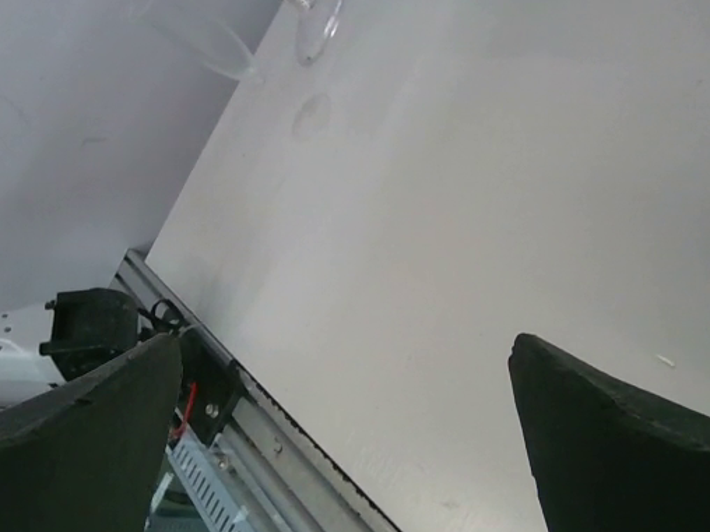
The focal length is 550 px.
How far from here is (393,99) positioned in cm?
52.7

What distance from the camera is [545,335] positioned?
34.4 cm

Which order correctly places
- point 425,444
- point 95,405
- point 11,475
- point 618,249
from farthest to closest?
point 425,444 → point 618,249 → point 95,405 → point 11,475

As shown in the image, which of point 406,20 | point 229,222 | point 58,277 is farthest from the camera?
point 58,277

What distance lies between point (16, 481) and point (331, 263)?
0.433 m

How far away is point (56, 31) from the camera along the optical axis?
0.687 meters

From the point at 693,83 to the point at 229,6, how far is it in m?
0.662

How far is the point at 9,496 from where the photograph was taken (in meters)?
0.073

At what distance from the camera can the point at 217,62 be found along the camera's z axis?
32.13 inches

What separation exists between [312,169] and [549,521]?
19.40 inches

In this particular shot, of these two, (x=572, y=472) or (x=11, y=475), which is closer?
(x=11, y=475)

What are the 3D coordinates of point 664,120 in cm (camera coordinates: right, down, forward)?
(19.3, -9.1, 34.2)

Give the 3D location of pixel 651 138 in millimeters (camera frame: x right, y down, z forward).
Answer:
(186, -80, 343)

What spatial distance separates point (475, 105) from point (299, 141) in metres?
0.227

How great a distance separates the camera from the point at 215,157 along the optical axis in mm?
740

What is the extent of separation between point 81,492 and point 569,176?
0.355m

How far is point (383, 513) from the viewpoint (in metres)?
0.376

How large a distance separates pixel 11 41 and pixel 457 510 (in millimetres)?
722

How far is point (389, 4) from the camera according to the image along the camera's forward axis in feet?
1.935

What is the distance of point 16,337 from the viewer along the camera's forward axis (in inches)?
18.72

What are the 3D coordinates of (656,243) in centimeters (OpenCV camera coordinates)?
(17.6, -1.3, 31.9)

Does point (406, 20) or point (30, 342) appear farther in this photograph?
point (406, 20)

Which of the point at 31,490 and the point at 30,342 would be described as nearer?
the point at 31,490
